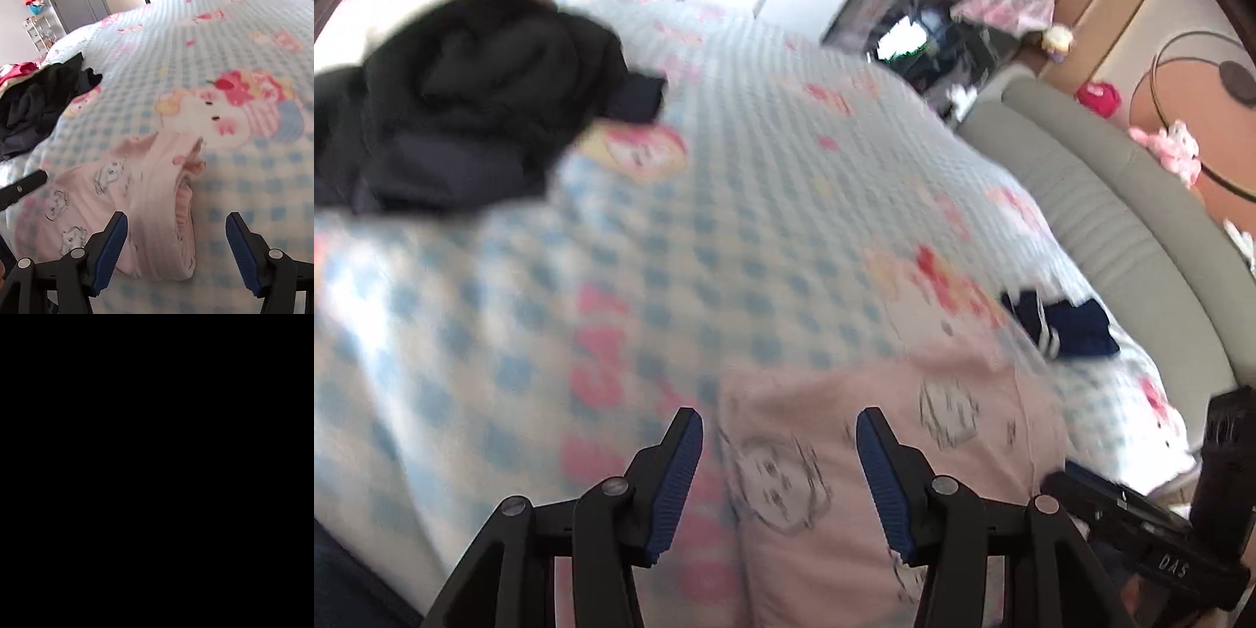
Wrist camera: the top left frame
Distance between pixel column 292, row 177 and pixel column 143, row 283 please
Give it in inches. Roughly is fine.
7
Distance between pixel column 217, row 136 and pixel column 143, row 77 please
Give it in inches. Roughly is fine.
10
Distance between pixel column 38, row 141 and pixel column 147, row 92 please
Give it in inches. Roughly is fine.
10
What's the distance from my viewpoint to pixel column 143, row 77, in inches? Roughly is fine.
15
